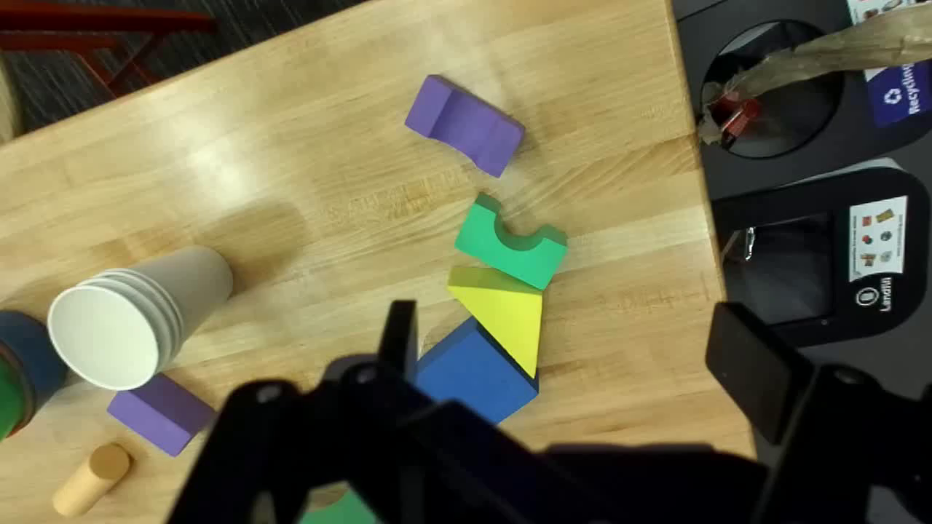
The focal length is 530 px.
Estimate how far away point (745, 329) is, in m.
0.140
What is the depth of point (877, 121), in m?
0.802
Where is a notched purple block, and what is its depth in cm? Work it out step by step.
Location: (466, 125)
Edges: (416, 97), (514, 153)
Span in pixels = sqrt((514 - 416)^2 + (153 - 97)^2) = 113 px
Physical span: about 7.6 cm
Depth = focal length * physical span / span in pixels = 530 * 7.6 / 113 = 35.6 cm
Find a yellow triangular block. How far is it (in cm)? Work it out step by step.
Location: (514, 312)
Edges: (486, 330), (532, 287)
Span in pixels = sqrt((532 - 486)^2 + (330 - 287)^2) = 63 px
Physical span: about 4.8 cm
Depth = focal length * physical span / span in pixels = 530 * 4.8 / 63 = 40.4 cm
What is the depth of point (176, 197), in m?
0.446
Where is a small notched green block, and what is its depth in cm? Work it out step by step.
Location: (510, 260)
Edges: (465, 220), (560, 265)
Span in pixels = sqrt((560 - 465)^2 + (265 - 220)^2) = 105 px
Physical span: about 7.6 cm
Depth = focal length * physical span / span in pixels = 530 * 7.6 / 105 = 38.4 cm
